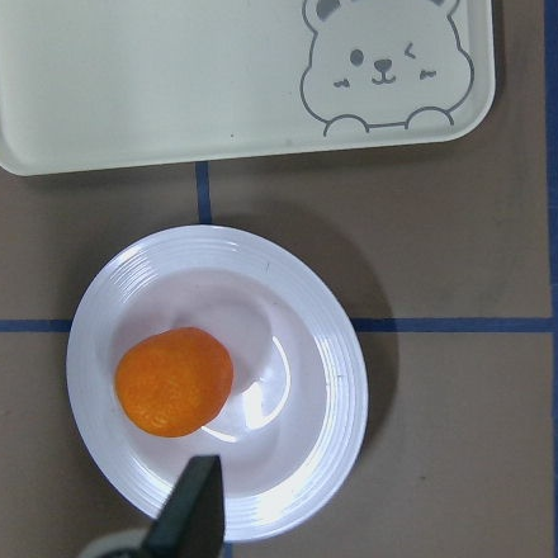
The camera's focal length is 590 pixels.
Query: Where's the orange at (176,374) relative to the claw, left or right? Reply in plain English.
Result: left
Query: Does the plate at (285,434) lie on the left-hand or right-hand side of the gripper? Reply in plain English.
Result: Left.
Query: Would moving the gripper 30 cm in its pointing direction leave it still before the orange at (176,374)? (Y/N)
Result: N
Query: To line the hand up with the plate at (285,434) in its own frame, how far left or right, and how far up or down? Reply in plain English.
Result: The alignment correction needed for the plate at (285,434) in the gripper's own frame is 6.3 cm to the left and 10.2 cm down.
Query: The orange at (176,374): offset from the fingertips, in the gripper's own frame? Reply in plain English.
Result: Move 12.7 cm to the left, 4.4 cm down and 21.4 cm forward.
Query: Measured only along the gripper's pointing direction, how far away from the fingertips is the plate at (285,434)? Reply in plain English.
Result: Close to 25.8 cm.
